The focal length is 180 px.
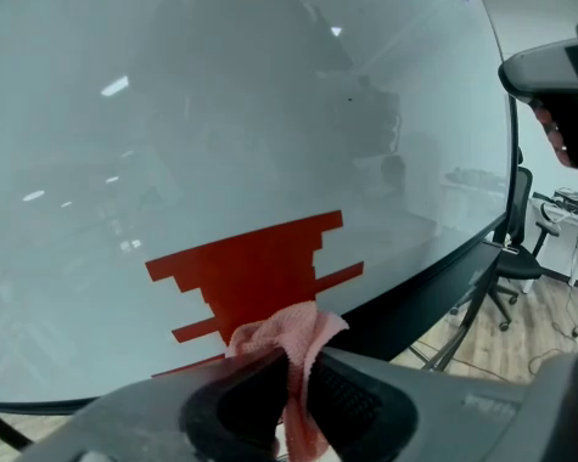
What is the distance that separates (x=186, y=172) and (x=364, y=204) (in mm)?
104

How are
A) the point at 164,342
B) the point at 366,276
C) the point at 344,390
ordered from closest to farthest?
1. the point at 344,390
2. the point at 164,342
3. the point at 366,276

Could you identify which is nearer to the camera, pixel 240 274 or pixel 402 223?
pixel 240 274

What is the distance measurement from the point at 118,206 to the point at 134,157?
23 mm

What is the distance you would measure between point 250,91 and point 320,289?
0.395 ft

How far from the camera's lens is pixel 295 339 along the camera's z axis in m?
0.09

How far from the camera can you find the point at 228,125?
0.08 m

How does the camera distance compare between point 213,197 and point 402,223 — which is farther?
point 402,223

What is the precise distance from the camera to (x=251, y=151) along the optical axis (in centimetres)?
8.4

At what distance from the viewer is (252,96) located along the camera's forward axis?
0.08 meters

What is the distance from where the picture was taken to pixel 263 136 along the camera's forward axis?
0.278ft

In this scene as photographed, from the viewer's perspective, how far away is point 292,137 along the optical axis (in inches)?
3.56

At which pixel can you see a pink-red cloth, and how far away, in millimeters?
[286, 333], 96 millimeters

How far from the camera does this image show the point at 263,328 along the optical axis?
105mm

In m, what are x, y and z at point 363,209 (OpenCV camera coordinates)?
(0.049, -0.015, 0.118)

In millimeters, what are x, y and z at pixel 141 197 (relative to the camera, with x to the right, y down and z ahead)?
(-65, -17, 69)

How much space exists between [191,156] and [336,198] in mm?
80

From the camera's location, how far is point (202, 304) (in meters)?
0.09
